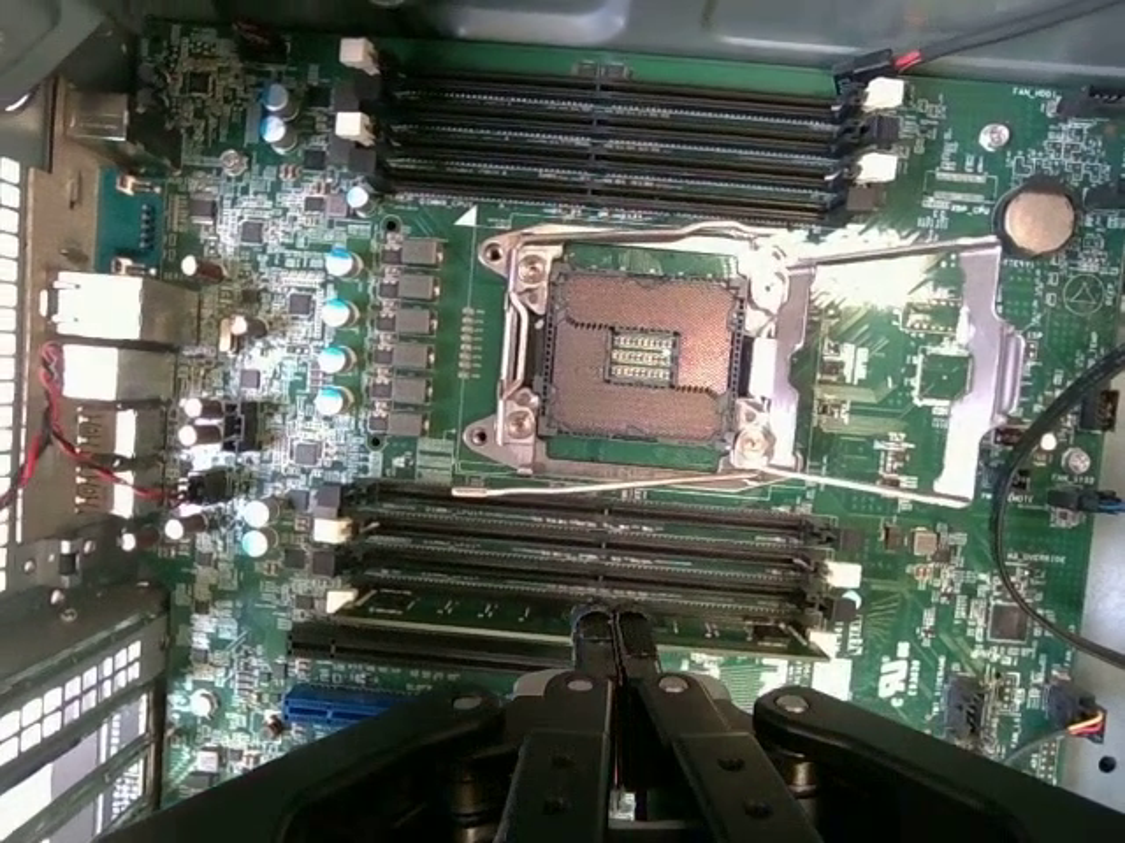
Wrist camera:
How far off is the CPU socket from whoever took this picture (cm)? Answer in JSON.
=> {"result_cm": 21}
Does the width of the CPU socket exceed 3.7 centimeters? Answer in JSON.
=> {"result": true}
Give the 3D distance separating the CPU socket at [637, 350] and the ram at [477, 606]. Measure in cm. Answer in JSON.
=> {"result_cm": 9}
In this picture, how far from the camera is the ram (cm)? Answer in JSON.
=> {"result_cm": 21}
